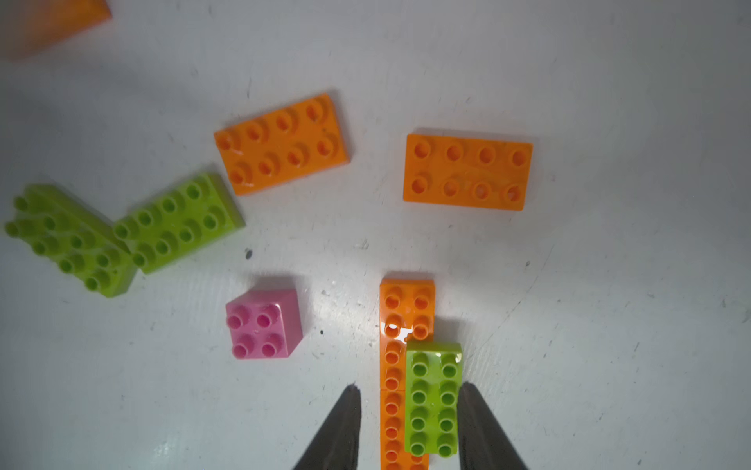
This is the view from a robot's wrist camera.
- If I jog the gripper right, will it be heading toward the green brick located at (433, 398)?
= Yes
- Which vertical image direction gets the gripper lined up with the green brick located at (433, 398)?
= down
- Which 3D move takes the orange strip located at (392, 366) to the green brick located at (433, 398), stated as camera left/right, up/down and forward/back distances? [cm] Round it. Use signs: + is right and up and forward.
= [+2, -2, +0]
